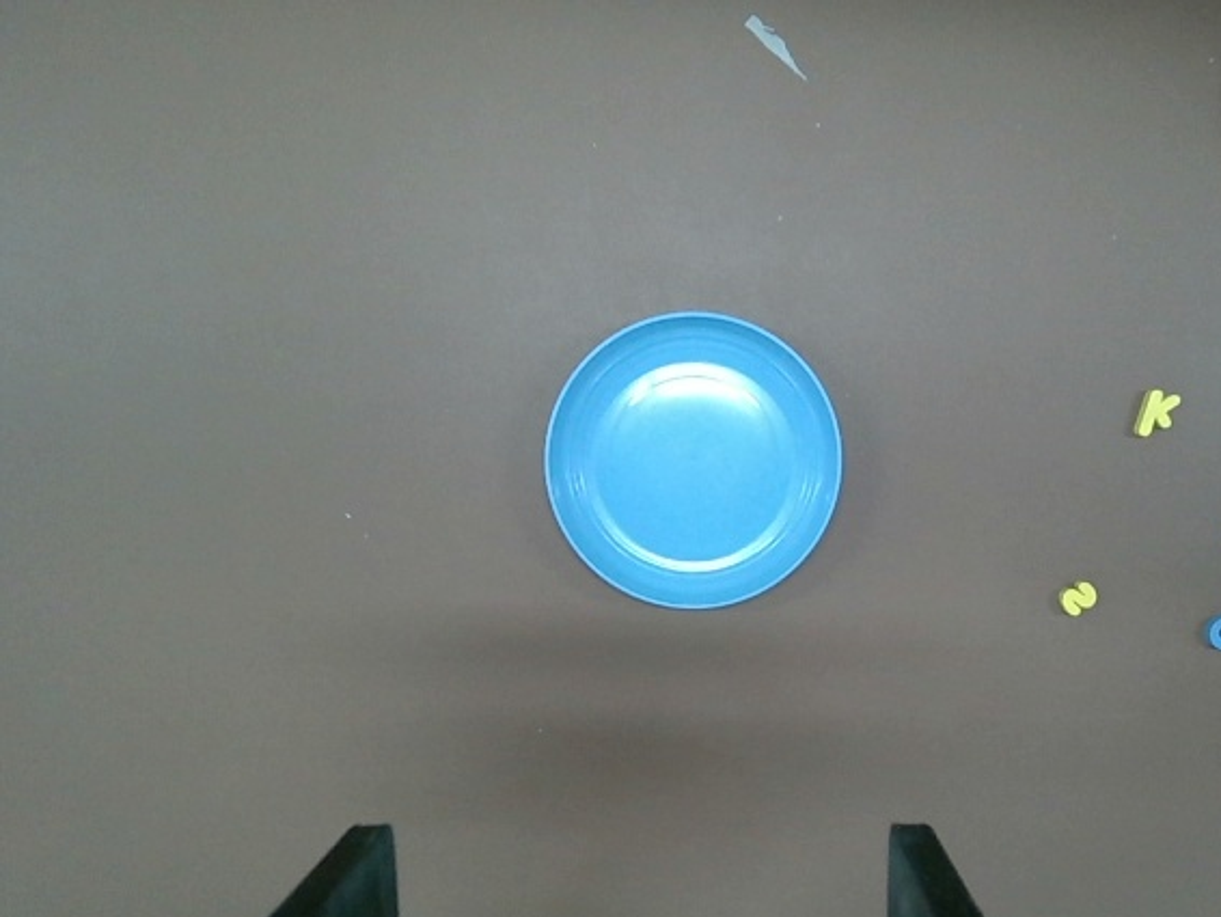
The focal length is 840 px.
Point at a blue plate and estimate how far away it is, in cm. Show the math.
Position in the image: (693, 436)
Opposite edges: (546, 460), (840, 460)
Size in pixels = 840 - 546 = 294 px
Actual size ~ 19.6 cm
Distance from the camera = focal length * actual size / size in pixels = 840 * 19.6 / 294 = 56.0 cm
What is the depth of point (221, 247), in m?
0.555
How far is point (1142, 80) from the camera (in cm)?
55.9
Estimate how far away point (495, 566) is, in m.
0.585
